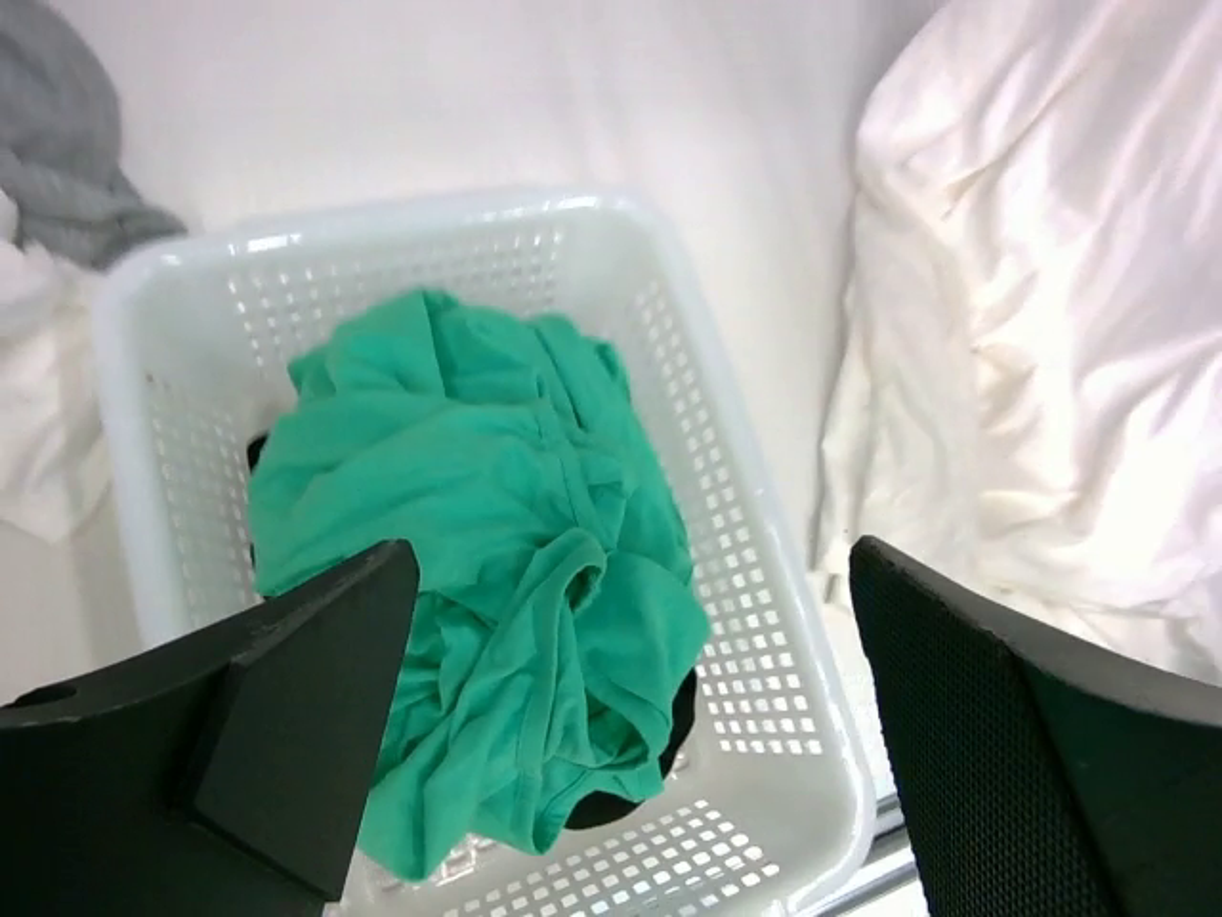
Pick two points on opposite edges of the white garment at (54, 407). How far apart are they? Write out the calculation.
Physical size ≈ 13.3 cm
Edge pixels: (54, 258), (54, 541)
Size in pixels = 541 − 258 = 283 px
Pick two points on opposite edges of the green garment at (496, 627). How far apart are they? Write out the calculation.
Physical size ≈ 23.8 cm
Edge pixels: (375, 308), (568, 815)
Size in pixels = √((568 − 375)² + (815 − 308)²) = 542 px
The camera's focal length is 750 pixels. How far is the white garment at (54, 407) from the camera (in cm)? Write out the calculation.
Distance from the camera = focal length × physical size / size in pixels = 750 × 13.3 / 283 = 35.2 cm
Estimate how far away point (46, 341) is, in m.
0.34
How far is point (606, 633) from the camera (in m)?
0.30
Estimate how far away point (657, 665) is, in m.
0.30
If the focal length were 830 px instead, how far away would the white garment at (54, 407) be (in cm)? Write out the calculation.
Distance from the camera = focal length × physical size / size in pixels = 830 × 13.3 / 283 = 39.0 cm
